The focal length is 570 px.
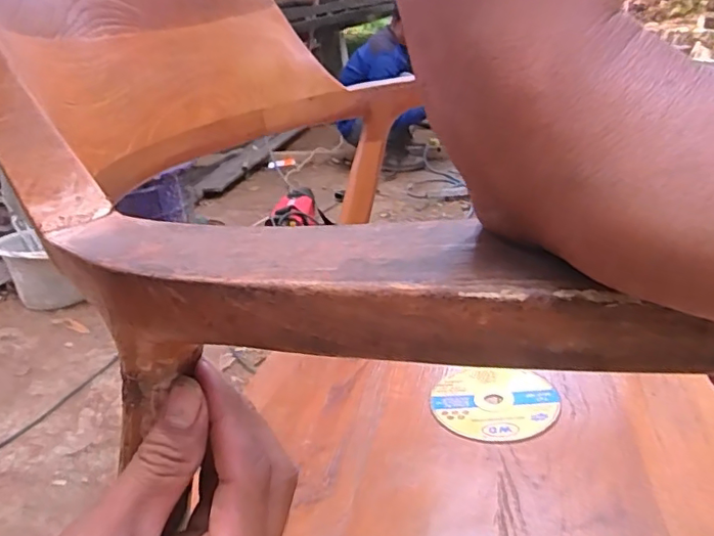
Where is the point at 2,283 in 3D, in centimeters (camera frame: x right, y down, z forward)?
(-117.1, 5.2, 189.8)

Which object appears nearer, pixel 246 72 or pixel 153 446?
pixel 153 446

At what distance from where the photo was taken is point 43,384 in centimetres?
140.9

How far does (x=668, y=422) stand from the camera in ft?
1.419

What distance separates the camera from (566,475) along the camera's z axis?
1.279 ft

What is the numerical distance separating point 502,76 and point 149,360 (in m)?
0.160

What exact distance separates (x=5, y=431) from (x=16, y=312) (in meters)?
0.640

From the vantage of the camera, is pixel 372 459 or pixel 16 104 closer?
pixel 16 104

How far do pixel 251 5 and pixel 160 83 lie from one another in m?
0.140

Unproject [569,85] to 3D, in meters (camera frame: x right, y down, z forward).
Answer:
(0.042, -0.036, 0.114)

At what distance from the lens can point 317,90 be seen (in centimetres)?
58.9

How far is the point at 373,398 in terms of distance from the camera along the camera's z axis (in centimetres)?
50.0

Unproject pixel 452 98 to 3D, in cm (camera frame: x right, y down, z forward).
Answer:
(2.3, -4.0, 13.6)

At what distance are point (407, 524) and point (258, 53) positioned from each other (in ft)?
1.420

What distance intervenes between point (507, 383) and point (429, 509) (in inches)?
6.30

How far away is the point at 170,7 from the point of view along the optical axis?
48.5cm

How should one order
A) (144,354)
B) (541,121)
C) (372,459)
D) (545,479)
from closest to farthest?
(541,121), (144,354), (545,479), (372,459)

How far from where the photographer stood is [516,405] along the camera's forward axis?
46.6 cm

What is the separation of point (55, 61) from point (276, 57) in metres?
0.248

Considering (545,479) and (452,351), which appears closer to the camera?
(452,351)

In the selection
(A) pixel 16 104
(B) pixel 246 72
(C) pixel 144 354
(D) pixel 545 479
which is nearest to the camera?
(C) pixel 144 354

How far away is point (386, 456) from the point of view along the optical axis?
42.9cm

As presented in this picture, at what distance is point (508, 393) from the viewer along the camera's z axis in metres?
0.481
